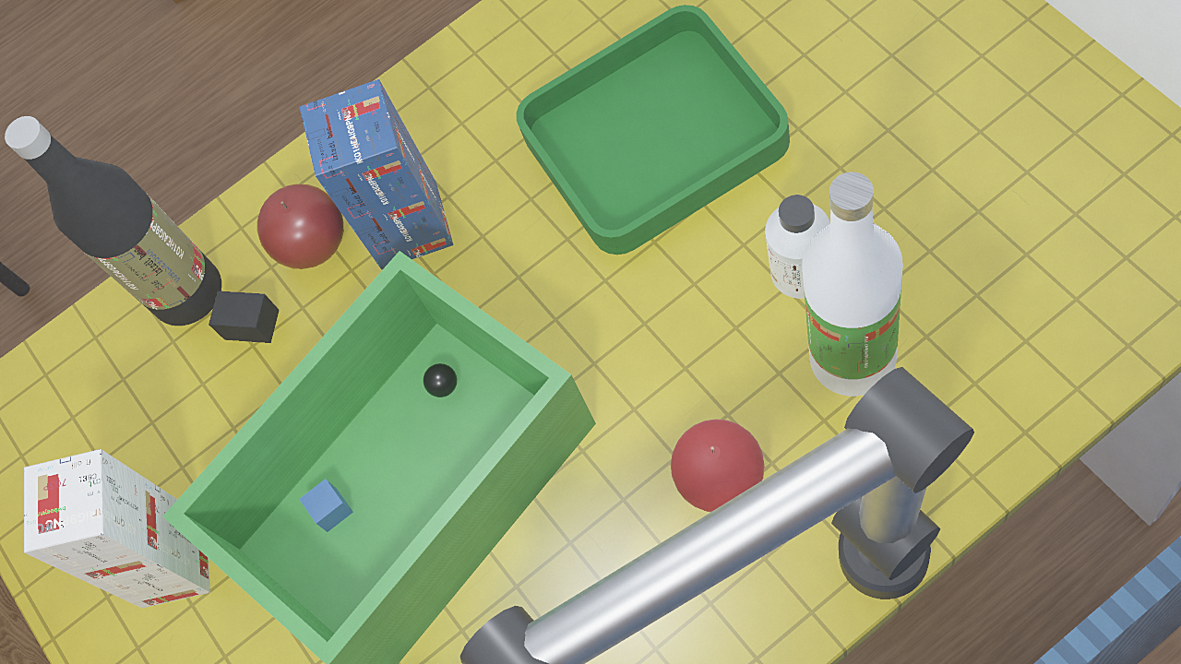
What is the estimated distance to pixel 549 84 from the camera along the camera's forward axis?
1.368 m

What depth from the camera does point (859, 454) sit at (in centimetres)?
89.7

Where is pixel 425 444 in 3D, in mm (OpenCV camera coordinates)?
(-150, 103, 1274)

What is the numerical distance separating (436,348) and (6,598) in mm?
570

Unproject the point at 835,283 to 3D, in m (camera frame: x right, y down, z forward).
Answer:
(0.183, -0.036, 1.045)

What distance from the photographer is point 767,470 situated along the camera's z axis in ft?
3.975

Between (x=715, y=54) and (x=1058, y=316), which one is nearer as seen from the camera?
(x=1058, y=316)

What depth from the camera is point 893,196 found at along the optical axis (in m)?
1.295

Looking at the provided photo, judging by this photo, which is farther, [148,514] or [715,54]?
[715,54]

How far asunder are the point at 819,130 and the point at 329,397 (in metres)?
0.525

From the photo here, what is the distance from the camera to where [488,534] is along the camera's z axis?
1199 mm

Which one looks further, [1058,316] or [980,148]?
[980,148]

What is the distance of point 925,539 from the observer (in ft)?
3.474

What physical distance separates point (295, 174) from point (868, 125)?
1.882 ft

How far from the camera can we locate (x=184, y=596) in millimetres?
1252

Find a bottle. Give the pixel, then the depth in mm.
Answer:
(120, 228), 1211 mm

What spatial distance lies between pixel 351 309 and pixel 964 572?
3.893 feet

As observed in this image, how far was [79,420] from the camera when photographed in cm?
135.1
